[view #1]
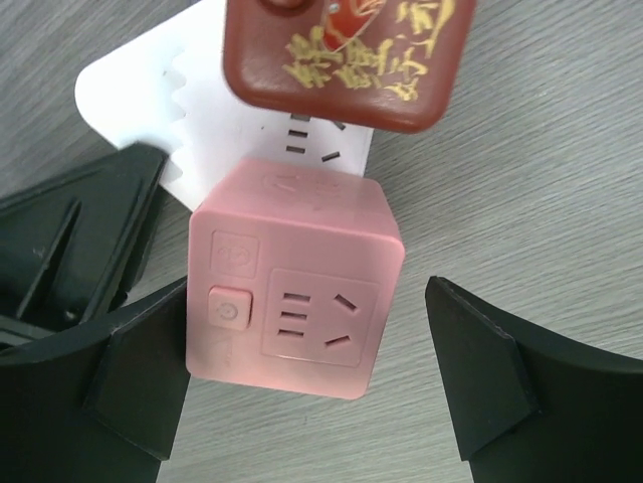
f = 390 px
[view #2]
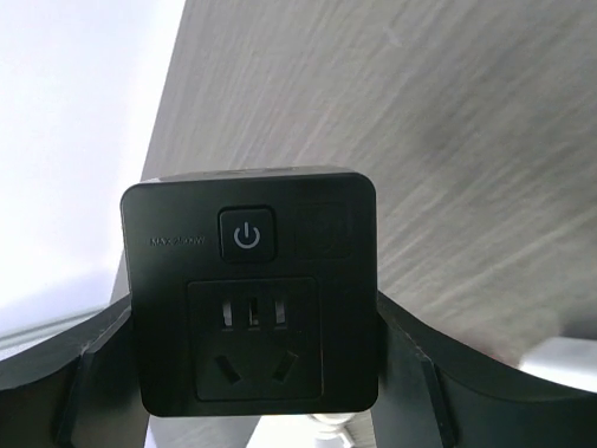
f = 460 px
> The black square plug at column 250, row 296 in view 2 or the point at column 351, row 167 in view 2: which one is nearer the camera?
The black square plug at column 250, row 296 in view 2.
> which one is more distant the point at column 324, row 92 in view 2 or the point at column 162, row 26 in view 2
The point at column 162, row 26 in view 2.
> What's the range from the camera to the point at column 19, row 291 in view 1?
About 15.0 cm.
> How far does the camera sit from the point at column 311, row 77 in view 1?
About 8.7 cm.
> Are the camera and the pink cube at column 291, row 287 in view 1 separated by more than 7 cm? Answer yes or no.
Yes.
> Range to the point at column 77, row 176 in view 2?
About 54.6 cm.
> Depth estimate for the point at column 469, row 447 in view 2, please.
About 6.3 cm.
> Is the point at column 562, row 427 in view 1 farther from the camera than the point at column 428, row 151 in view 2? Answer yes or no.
No.
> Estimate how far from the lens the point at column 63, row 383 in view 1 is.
About 6.9 cm.
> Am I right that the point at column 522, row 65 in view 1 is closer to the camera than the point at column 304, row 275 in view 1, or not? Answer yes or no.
No.
